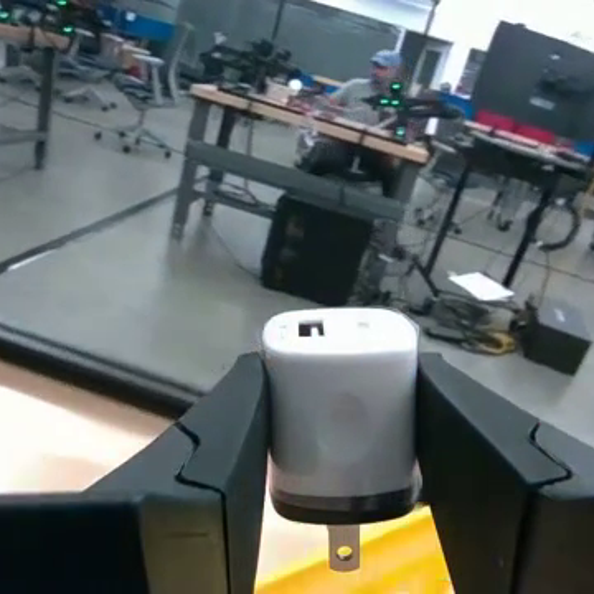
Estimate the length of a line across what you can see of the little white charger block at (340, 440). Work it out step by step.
Physical size ≈ 4.2 cm
Endpoints: (340, 307), (340, 523)
Size in pixels = 523 − 307 = 216 px
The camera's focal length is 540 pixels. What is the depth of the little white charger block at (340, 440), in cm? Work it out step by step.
Depth = focal length × physical size ÷ size in pixels = 540 × 4.2 ÷ 216 = 10.5 cm
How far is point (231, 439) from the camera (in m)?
0.07
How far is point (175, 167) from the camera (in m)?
4.33
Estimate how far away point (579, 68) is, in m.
2.64
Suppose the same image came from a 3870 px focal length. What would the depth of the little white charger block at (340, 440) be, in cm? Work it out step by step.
Depth = focal length × physical size ÷ size in pixels = 3870 × 4.2 ÷ 216 = 75.2 cm
